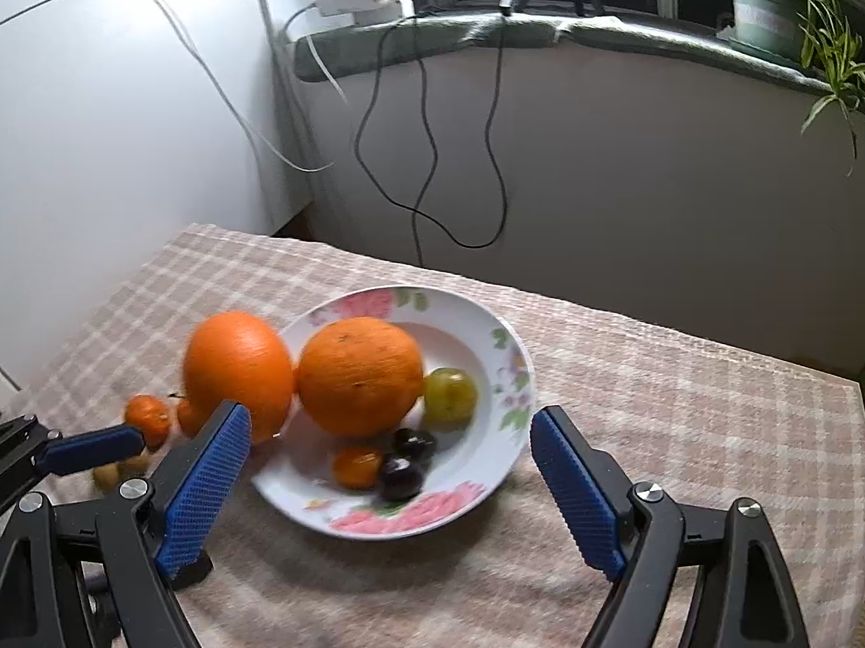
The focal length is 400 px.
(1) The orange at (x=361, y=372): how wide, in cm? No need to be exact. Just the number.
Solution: 7
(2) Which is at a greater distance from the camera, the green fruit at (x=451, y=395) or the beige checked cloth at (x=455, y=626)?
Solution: green fruit
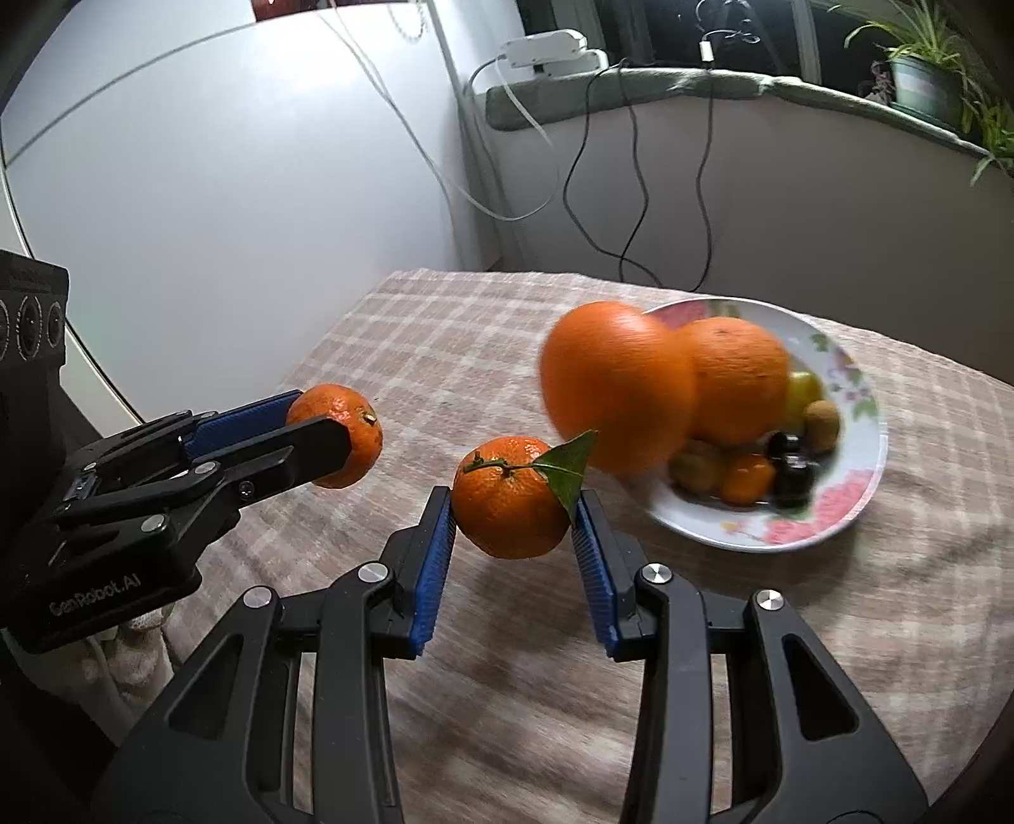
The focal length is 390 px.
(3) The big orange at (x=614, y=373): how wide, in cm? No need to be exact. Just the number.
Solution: 6
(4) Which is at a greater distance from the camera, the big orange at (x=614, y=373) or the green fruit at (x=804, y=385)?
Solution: green fruit
